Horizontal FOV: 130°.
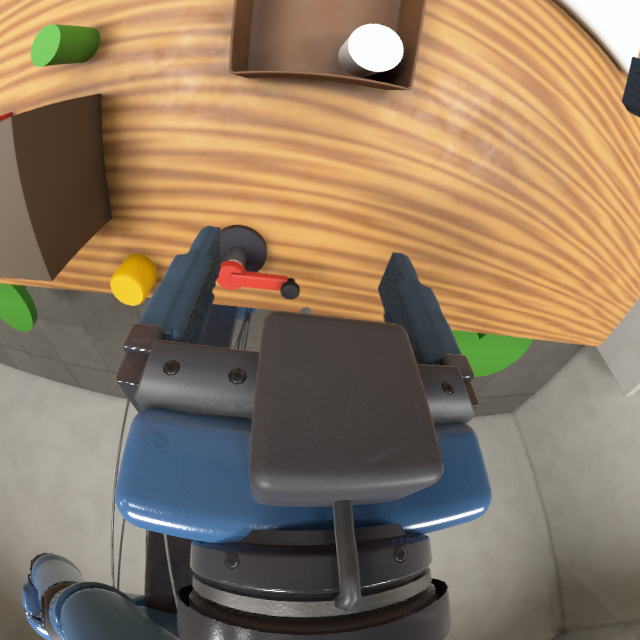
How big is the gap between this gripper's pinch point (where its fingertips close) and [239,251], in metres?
0.302

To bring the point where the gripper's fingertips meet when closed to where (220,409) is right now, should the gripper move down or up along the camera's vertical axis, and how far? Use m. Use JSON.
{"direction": "down", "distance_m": 0.055}

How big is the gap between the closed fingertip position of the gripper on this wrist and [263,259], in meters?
0.320

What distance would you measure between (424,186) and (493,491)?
3402 millimetres

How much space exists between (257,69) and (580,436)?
12.546 ft

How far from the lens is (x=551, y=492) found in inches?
83.86

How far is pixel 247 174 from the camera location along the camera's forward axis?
0.361m

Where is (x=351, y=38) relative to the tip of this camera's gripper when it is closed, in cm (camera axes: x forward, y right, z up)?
(2.0, 3.9, 23.8)

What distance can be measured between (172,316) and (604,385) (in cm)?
358.6

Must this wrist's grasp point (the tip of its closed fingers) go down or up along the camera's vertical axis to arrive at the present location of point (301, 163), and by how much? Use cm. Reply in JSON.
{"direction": "up", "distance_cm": 18.7}

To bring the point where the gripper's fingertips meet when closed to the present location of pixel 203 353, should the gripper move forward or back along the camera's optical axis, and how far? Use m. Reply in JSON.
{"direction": "back", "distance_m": 0.084}

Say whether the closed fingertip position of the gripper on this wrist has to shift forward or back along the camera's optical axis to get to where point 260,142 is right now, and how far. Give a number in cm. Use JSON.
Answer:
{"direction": "forward", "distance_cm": 17.5}

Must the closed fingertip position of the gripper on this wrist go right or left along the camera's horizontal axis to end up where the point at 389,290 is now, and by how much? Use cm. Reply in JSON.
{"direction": "right", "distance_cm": 4.6}

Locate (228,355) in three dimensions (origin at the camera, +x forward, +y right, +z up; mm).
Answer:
(72, -24, -9)

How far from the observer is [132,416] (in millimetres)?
2247

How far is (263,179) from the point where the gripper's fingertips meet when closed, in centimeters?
28.3

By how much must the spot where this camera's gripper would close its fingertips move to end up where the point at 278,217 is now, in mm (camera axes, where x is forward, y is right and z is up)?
(261, -56, 125)

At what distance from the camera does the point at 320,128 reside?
1.050 feet

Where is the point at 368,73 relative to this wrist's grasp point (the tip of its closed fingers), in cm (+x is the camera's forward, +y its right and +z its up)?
(7.0, 6.2, 23.8)

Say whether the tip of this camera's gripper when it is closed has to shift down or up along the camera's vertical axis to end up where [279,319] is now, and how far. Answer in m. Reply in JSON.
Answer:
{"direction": "down", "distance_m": 0.034}
